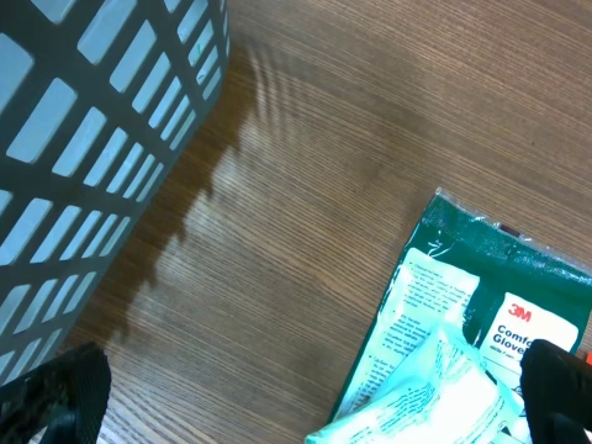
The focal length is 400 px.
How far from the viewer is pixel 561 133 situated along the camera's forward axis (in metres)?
0.287

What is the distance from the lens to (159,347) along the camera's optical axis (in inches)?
10.83

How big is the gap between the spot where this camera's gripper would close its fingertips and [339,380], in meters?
0.192

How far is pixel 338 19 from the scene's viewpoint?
0.300 m

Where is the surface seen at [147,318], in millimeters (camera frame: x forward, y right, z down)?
(277, -101, 66)

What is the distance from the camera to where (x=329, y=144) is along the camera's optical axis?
0.289 m

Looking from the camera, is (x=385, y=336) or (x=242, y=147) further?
(x=242, y=147)

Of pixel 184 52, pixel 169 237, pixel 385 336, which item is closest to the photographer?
pixel 184 52

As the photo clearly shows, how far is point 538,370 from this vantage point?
0.082 m

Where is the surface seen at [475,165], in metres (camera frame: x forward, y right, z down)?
(0.286, 0.131, -0.041)

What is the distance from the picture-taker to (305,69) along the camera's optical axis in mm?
296

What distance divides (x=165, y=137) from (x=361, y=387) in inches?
7.72

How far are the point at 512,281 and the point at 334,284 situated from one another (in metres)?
0.121

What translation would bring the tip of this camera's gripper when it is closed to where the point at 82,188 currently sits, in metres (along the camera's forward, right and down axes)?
(0.068, -0.089, -0.047)

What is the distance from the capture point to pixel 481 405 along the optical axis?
0.715 ft

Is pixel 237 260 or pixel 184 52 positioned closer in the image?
pixel 184 52

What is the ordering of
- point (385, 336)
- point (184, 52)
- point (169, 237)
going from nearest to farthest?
point (184, 52) → point (385, 336) → point (169, 237)

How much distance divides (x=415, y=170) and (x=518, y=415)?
169mm

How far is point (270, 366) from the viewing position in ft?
0.893

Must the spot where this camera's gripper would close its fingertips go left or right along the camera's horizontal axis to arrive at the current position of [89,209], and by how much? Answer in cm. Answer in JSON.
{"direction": "left", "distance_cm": 9.5}

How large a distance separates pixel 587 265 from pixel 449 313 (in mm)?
114

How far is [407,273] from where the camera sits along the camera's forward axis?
0.877 feet

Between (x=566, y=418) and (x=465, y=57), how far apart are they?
0.934 feet

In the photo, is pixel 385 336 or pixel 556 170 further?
pixel 556 170

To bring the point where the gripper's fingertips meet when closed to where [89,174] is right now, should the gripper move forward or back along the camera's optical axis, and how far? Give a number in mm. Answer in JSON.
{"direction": "forward", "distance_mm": 68}

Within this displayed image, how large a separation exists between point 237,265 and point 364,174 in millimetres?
110

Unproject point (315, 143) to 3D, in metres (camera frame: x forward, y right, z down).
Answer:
(0.289, 0.014, -0.056)
